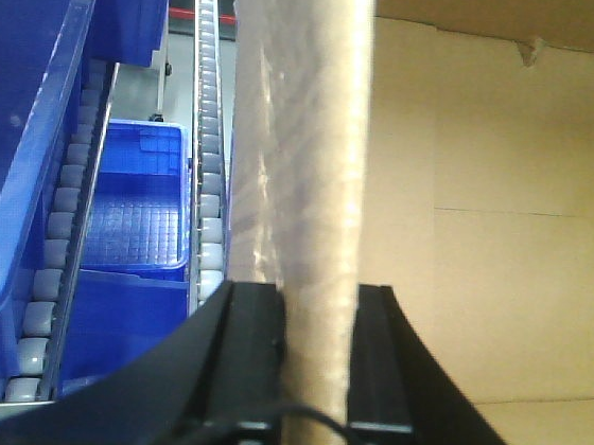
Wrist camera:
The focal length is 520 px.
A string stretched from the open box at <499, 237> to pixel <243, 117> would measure 9.6 inches.
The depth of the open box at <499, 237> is 14.3 inches.
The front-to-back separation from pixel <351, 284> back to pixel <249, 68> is 3.6 inches.
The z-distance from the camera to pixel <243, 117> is 7.3 inches.
